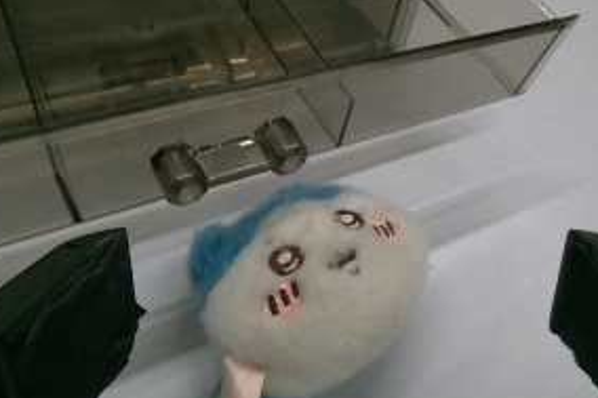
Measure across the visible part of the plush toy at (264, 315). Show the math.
Actual span ≈ 5.3 cm
Edge pixels: (199, 231), (324, 391)
Span in pixels = √((324 - 199)² + (391 - 231)²) = 203 px
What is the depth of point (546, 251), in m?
0.162
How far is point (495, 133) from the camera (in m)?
0.195
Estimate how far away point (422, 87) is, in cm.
12.7
